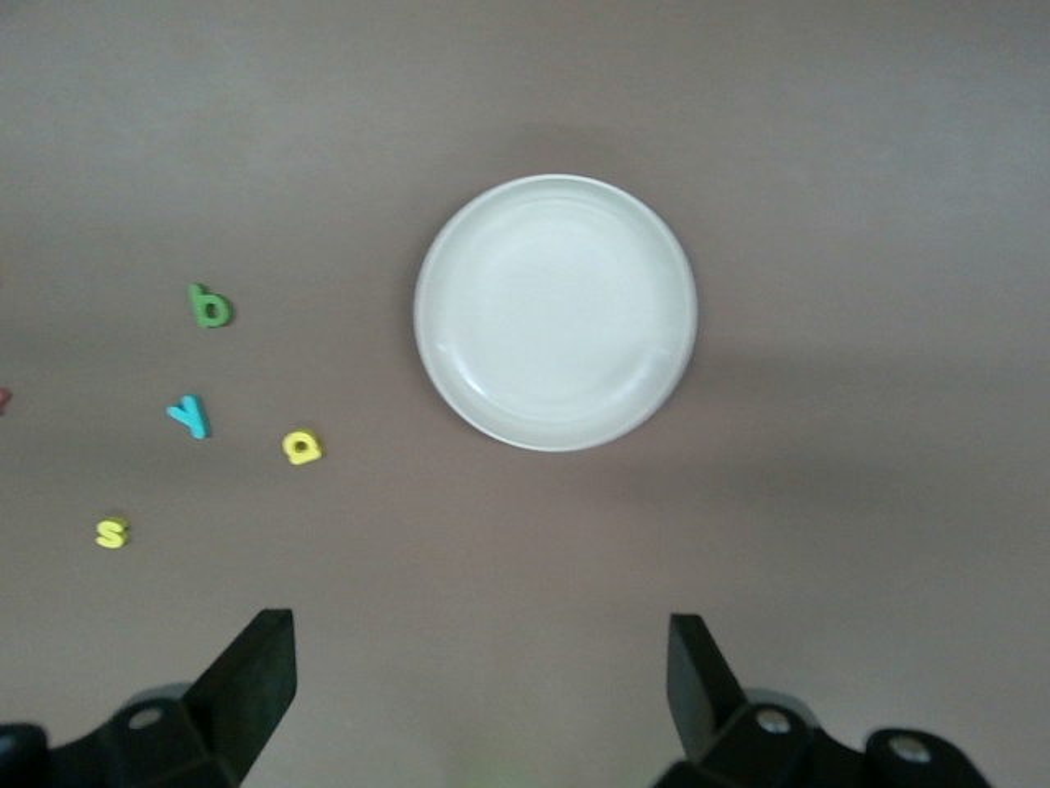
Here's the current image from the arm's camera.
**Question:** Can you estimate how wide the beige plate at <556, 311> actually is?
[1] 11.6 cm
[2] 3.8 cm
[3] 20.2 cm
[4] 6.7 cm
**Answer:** [3]

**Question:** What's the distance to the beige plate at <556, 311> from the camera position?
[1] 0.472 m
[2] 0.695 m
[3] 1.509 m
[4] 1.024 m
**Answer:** [1]

